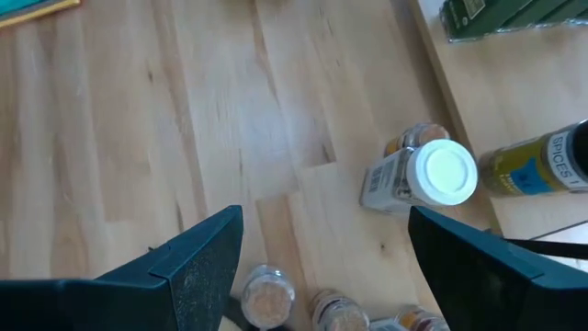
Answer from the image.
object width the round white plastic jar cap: 5 cm
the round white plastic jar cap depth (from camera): 19 cm
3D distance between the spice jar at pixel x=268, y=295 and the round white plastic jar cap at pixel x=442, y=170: 15 cm
